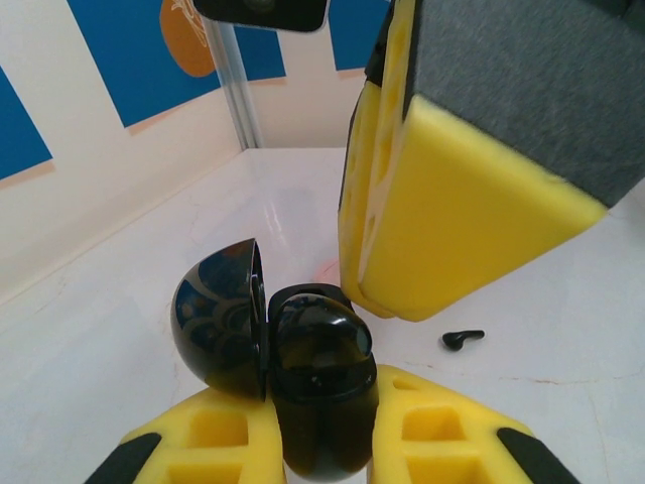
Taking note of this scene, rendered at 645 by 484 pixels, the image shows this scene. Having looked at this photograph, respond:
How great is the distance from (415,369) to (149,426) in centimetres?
25.8

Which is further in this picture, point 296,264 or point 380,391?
point 296,264

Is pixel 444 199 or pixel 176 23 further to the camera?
pixel 176 23

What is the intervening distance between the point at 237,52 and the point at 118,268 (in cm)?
51.2

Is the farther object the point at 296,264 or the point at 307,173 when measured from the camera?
the point at 307,173

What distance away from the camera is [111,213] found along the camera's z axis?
2.074 ft

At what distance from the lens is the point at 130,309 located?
43.0 cm

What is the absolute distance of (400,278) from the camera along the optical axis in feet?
0.240

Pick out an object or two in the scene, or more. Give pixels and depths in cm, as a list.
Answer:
- domed lid (222, 318): 6.7 cm
- metal post (237, 91): 82.7 cm

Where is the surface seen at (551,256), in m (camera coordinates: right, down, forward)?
(0.217, 0.016, 0.373)

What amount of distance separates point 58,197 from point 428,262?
2.082 ft

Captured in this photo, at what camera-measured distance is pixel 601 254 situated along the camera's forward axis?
0.363 metres

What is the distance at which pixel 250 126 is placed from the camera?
86.3cm

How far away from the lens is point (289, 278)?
0.422 m

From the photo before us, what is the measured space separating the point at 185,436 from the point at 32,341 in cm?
45.4

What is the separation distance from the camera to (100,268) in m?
0.517

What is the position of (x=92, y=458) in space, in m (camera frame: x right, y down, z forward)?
(-0.166, 0.157, 0.282)

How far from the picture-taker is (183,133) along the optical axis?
743 mm
